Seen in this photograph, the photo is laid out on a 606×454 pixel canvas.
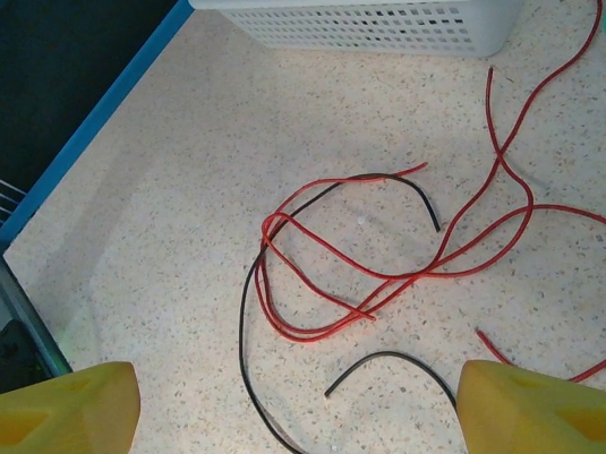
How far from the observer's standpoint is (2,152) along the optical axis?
2.075ft

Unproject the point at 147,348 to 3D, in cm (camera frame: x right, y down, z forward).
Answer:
(-14.8, 11.5, 41.8)

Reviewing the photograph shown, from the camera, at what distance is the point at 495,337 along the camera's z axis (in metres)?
0.29

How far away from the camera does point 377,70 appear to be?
1.444 ft

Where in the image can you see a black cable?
(241, 340)

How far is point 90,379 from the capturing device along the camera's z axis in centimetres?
8.1

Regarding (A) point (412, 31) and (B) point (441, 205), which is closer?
(B) point (441, 205)

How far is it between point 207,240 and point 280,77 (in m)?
0.21

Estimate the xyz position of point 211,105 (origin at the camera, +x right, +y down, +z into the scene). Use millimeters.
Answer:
(-113, -149, 540)

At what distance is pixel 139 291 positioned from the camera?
45.7cm

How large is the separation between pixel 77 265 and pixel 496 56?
1.638 feet

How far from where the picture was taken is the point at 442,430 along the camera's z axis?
0.926 feet

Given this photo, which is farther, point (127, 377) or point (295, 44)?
point (295, 44)

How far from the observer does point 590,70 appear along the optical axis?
340 millimetres

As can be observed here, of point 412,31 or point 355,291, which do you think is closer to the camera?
point 355,291

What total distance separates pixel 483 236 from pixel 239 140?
27.9cm

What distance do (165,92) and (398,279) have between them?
43.6 cm

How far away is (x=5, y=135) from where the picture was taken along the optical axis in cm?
62.6
